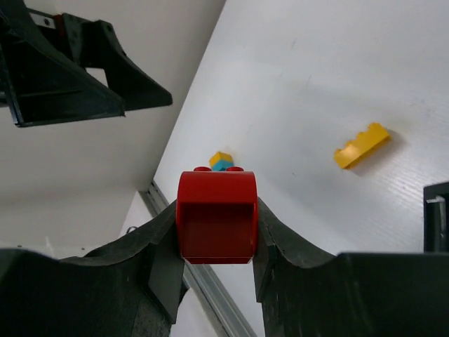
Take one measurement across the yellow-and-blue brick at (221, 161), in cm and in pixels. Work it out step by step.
True size ≈ 4.7 cm
Opposite edges: (209, 161), (233, 161)
Apparent size = 233 − 209 = 24 px
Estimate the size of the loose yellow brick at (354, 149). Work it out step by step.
True size ≈ 6.7 cm
Opposite edges: (336, 163), (384, 128)
Apparent size = √((384 − 336)² + (163 − 128)²) = 59 px
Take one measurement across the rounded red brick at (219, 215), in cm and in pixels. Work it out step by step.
True size ≈ 3.3 cm
Opposite edges: (176, 215), (257, 215)
Apparent size = 257 − 176 = 81 px
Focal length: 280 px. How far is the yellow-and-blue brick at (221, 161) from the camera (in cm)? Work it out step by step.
Depth = focal length × true size ÷ apparent size = 280 × 4.7 ÷ 24 = 54.8 cm
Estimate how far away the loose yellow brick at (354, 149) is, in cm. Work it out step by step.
Depth = focal length × true size ÷ apparent size = 280 × 6.7 ÷ 59 = 31.8 cm
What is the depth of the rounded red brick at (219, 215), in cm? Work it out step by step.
Depth = focal length × true size ÷ apparent size = 280 × 3.3 ÷ 81 = 11.4 cm
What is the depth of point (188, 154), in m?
0.67
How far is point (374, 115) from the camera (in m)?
0.34
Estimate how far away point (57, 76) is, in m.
0.21
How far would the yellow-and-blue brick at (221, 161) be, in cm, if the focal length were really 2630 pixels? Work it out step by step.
Depth = focal length × true size ÷ apparent size = 2630 × 4.7 ÷ 24 = 515.0 cm
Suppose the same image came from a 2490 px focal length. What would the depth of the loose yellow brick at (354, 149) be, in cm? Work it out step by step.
Depth = focal length × true size ÷ apparent size = 2490 × 6.7 ÷ 59 = 282.8 cm
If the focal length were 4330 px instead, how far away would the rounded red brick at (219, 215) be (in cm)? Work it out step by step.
Depth = focal length × true size ÷ apparent size = 4330 × 3.3 ÷ 81 = 176.4 cm
